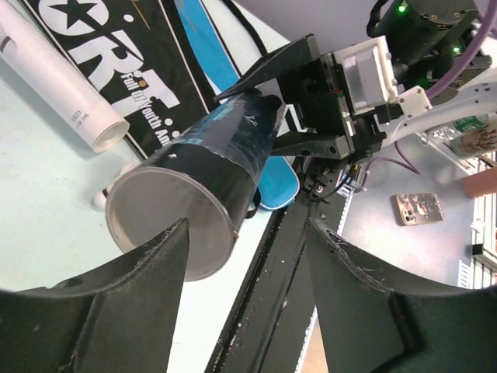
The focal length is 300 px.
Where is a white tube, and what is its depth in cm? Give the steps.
Location: (29, 54)
Edges: (37, 93), (68, 62)
Apparent size = sqrt((68 - 37)^2 + (93 - 62)^2) = 44 px
Real size: about 6.3 cm
Depth = focal length * real size / apparent size = 300 * 6.3 / 44 = 43.0 cm
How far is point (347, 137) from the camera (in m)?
0.291
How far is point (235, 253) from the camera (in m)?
0.513
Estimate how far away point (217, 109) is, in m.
0.245
